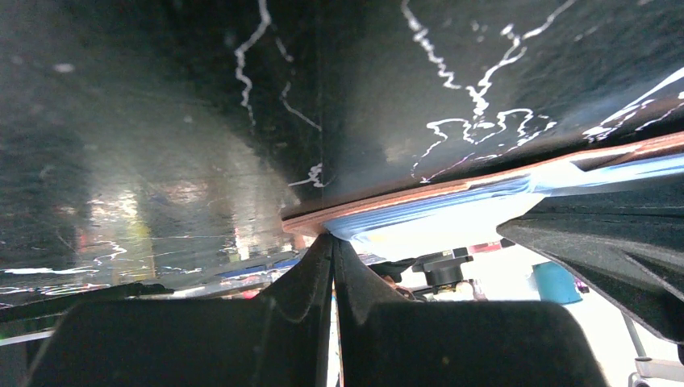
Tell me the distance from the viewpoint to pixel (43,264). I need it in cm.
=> 10.3
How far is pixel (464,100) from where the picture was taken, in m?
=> 0.051
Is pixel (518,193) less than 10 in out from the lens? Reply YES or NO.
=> YES
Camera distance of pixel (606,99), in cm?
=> 6.3
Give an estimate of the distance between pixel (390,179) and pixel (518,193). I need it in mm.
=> 46
